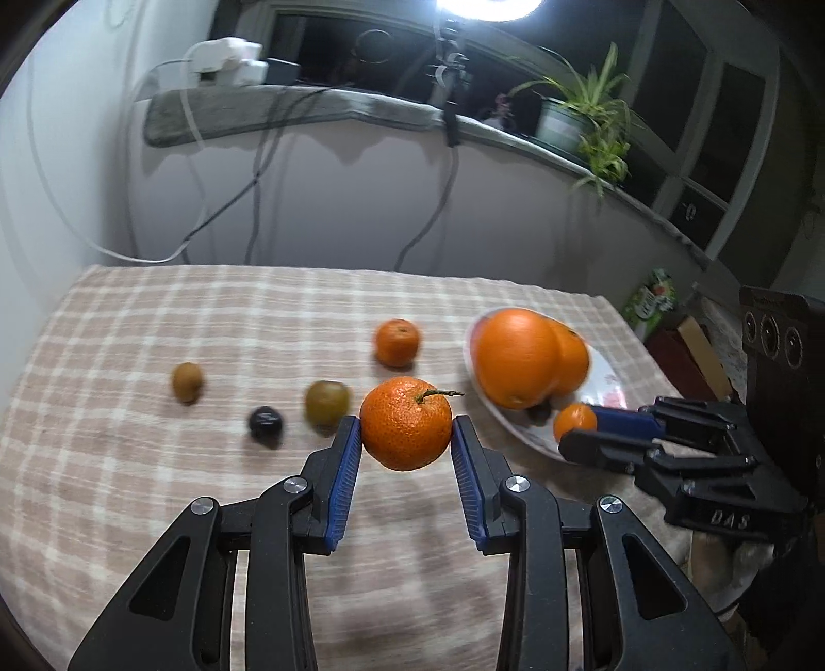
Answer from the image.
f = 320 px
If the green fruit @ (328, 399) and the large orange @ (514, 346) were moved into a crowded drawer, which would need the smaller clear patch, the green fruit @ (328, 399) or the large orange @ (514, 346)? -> The green fruit
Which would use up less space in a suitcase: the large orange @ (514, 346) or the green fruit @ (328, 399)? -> The green fruit
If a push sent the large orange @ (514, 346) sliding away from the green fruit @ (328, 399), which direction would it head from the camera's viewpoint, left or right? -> Right
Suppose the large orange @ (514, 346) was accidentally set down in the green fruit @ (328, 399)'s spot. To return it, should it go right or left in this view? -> Right
